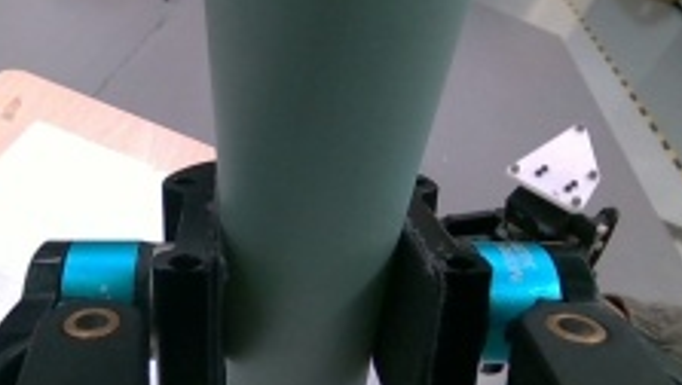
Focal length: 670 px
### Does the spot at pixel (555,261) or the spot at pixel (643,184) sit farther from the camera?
spot at pixel (643,184)

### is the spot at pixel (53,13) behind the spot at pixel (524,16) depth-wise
No.

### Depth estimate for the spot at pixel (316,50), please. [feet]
0.2

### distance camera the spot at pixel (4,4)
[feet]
6.4

